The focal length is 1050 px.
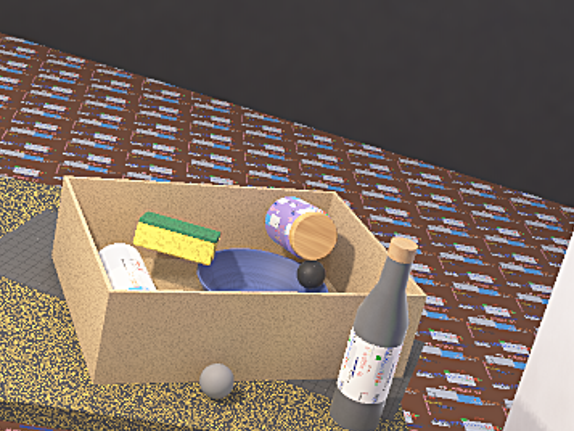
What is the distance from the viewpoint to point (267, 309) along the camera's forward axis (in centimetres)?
122.2

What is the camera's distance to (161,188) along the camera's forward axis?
1438mm

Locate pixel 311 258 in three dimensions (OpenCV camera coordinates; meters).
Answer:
(0.032, 0.057, 1.413)

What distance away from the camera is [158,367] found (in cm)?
120.5

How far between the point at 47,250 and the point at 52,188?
0.672 ft

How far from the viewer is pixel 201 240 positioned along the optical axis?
1360mm

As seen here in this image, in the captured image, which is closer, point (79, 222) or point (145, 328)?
point (145, 328)

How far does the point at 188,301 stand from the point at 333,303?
181 millimetres

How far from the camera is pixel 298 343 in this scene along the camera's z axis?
4.137 feet

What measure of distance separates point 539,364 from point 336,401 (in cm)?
68.5

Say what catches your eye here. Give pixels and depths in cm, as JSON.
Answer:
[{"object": "jar", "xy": [301, 229], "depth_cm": 139.9}, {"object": "ball", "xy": [216, 381], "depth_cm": 118.9}, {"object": "bottle", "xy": [375, 344], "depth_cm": 116.7}, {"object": "sponge", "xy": [177, 238], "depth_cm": 135.9}]

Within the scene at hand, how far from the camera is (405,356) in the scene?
1331 mm

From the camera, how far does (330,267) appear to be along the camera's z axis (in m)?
1.538

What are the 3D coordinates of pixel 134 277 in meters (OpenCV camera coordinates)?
(-0.187, 0.076, 1.284)

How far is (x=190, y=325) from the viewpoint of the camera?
119.5cm

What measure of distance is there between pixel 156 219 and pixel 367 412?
1.263ft
